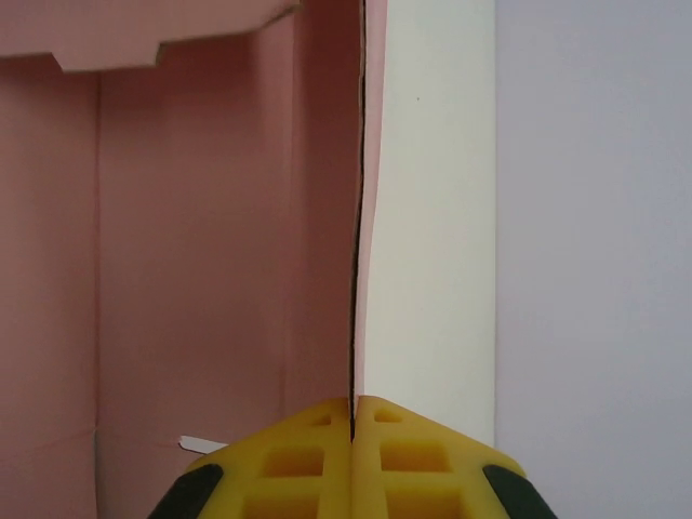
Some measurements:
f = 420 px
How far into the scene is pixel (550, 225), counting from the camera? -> About 505 mm.
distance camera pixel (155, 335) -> About 166 mm.
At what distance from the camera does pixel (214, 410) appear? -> About 164 mm.
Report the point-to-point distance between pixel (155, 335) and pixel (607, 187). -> About 481 mm.
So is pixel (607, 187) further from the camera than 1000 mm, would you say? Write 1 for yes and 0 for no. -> 0
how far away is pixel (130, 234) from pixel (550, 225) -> About 474 mm.
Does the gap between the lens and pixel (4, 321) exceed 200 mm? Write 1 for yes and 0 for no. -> 0
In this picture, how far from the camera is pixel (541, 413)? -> About 568 mm.
